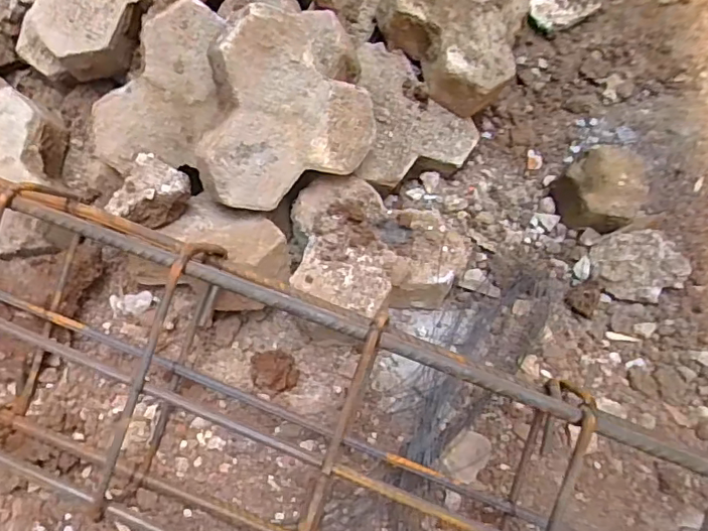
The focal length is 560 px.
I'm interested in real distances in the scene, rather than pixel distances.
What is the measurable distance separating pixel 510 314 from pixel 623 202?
0.680ft

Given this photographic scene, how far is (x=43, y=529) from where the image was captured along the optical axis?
0.504 metres

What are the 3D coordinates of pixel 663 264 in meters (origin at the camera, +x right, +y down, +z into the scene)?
(0.375, -0.001, 0.711)

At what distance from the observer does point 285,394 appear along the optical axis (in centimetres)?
57.2

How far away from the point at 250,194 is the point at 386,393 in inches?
9.87

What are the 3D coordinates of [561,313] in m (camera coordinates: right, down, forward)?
(0.250, 0.059, 0.695)

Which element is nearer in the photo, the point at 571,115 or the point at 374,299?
the point at 374,299

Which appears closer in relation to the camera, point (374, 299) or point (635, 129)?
point (374, 299)

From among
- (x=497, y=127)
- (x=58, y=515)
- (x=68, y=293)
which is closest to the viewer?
(x=58, y=515)

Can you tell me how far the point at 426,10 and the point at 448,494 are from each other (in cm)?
58.0

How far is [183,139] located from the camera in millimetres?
605

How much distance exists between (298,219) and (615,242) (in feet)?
1.330

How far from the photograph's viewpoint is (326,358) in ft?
1.958

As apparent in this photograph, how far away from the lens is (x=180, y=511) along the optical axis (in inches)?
20.18

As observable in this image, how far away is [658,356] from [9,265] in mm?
738

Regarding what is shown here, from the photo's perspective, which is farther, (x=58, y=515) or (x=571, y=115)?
(x=571, y=115)

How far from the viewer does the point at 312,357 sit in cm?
59.7

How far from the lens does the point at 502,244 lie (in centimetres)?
74.2

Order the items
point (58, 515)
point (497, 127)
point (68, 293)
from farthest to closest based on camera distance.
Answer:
1. point (497, 127)
2. point (68, 293)
3. point (58, 515)

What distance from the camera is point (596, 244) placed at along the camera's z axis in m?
0.734

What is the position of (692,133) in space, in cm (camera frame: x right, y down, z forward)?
(47.3, -18.5, 82.7)

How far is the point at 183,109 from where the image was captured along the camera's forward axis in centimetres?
59.7

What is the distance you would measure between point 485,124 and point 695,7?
42.8 cm
